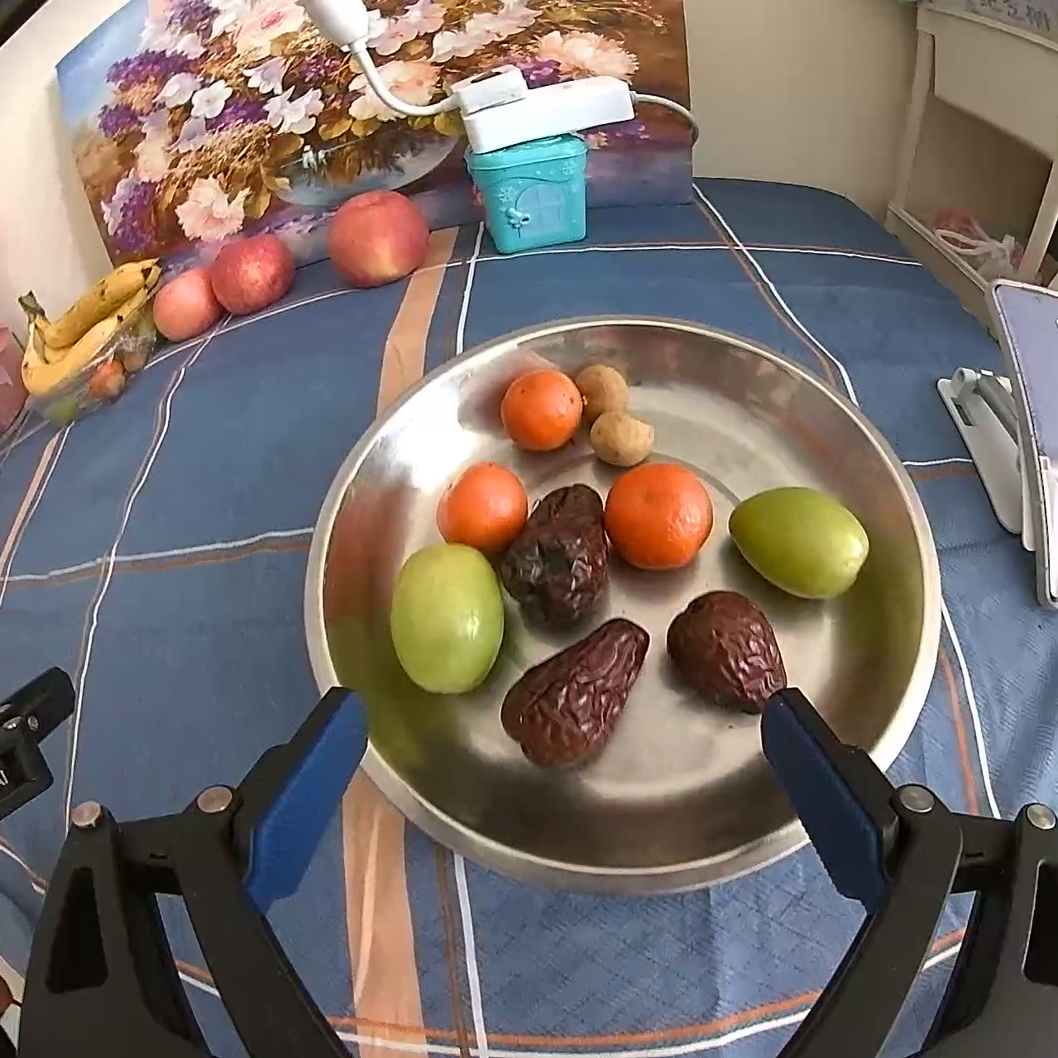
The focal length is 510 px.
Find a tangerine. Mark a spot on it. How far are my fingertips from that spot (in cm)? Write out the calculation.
Where the fingertips would meet: pixel (566, 690), depth ≈ 12.9 cm
Tangerine: pixel (657, 508), depth ≈ 16.9 cm
Ahead = object depth - fingertip depth = 16.9 - 12.9 = 4.0 cm
Right of the fingertips ≈ 3.1 cm
Down from the fingertips ≈ -5.1 cm
Straight-line distance = √(ahead² + right² + down²) = √(4.0² + 3.1² + (-5.1)²) = 7.2 cm
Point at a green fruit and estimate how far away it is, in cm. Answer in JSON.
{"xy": [800, 538], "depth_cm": 16.0}
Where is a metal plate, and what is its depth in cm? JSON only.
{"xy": [680, 802], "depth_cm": 14.6}
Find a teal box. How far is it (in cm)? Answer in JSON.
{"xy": [533, 187], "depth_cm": 28.3}
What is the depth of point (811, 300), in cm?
27.4
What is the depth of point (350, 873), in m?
0.14
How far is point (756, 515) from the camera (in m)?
0.17
